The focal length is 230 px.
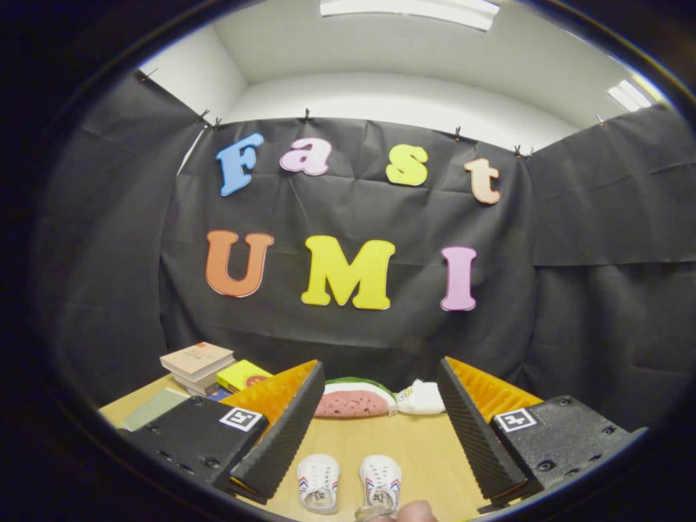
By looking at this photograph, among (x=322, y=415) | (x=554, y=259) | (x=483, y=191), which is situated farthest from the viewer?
(x=483, y=191)

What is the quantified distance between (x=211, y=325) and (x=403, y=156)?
4.186 ft

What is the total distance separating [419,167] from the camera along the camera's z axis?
996 mm

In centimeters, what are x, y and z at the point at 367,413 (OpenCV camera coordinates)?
(3.7, 53.0, 56.3)

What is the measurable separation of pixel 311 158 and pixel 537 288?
1.289 meters

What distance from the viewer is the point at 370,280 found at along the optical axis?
3.060 ft

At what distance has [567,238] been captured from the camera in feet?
2.072

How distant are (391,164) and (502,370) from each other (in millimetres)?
1243

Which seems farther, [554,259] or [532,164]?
[532,164]

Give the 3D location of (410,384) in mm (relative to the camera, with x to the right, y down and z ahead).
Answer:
(252, 622, 861)

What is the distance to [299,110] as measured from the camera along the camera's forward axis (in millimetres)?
1070

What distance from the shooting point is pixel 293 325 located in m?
0.912

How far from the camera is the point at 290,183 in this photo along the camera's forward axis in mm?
1011

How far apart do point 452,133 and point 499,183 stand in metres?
0.404

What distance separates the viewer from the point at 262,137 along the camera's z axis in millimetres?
1043

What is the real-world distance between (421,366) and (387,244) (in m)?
0.619

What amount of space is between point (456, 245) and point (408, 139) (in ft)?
2.200

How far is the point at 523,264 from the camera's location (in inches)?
33.33

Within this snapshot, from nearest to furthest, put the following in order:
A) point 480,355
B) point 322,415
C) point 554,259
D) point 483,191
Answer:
1. point 322,415
2. point 554,259
3. point 480,355
4. point 483,191

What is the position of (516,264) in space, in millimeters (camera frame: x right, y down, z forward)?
(751, 13, 855)

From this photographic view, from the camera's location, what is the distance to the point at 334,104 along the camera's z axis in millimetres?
1067

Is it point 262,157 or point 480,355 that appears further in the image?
point 262,157
